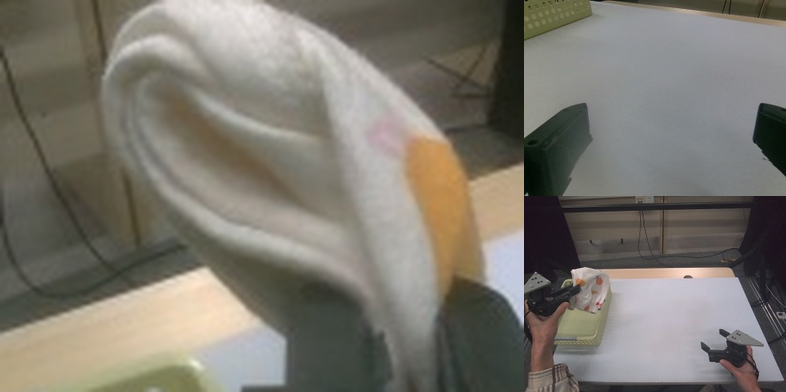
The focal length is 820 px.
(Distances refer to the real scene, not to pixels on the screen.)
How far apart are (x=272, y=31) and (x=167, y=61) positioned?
0.014 meters

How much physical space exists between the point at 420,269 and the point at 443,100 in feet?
7.153

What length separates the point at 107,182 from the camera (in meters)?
1.697

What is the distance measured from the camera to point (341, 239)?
104 millimetres

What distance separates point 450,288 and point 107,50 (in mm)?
1460

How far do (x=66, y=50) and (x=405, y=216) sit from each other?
56.19 inches

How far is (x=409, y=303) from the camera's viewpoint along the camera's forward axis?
0.095m

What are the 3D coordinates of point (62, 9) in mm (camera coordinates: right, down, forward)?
(-329, -305, 1430)

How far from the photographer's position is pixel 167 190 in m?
0.115

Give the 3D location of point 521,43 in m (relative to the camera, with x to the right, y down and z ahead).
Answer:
(0.544, -0.315, 1.718)

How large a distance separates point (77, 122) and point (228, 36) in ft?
4.780

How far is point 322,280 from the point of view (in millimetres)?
102

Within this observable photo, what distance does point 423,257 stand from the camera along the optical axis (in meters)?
0.098

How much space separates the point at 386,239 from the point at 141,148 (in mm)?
39

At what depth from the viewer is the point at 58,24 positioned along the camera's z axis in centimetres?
143.6

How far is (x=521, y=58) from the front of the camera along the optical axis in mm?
1732

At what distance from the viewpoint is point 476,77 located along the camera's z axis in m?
2.282

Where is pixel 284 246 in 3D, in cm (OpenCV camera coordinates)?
(0.3, 0.7, 10.4)
